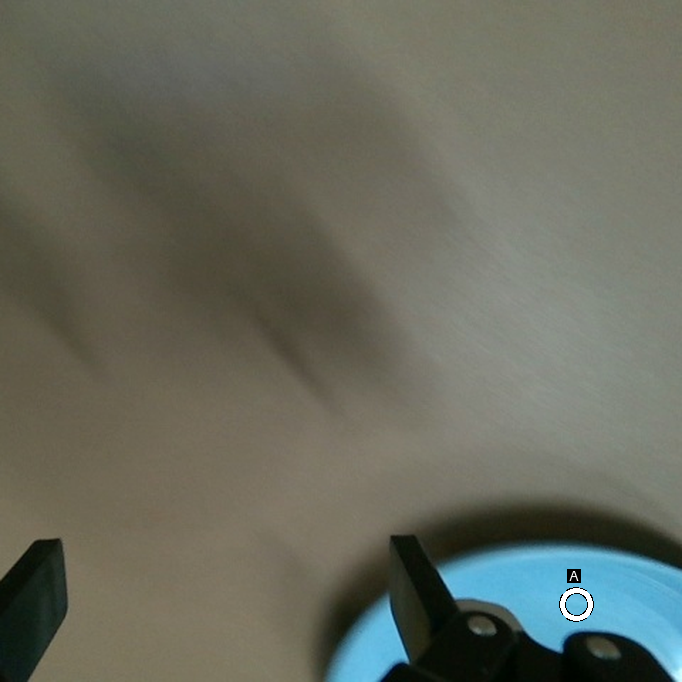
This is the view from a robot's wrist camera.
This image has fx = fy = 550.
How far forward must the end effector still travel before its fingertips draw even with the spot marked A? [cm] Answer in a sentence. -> It's 6.1 centimetres.
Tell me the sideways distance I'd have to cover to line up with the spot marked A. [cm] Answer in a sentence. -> I'd say 14.4 centimetres to the right.
